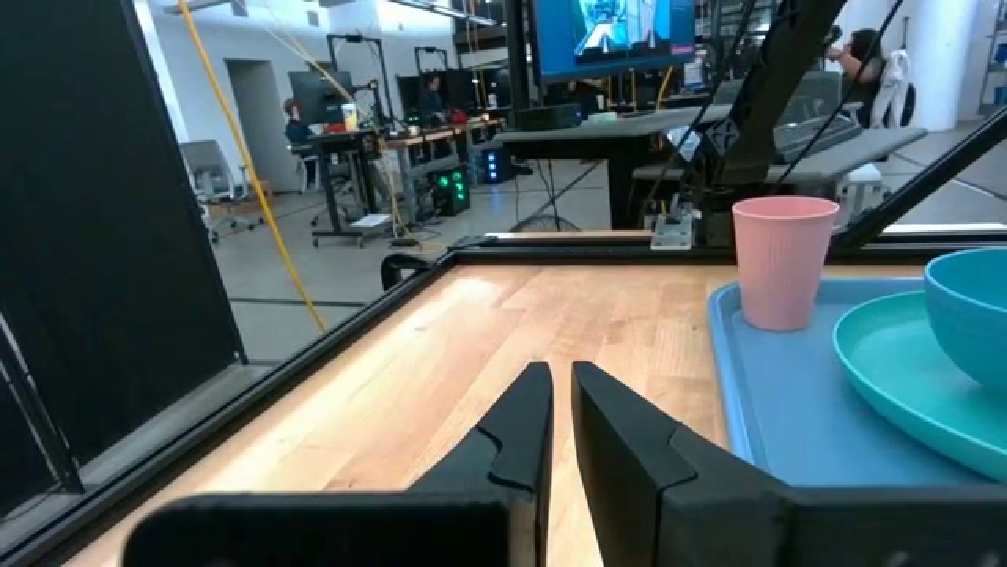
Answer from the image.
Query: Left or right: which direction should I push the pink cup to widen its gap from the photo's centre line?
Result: right
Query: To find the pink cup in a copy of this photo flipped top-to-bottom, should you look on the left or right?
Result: right
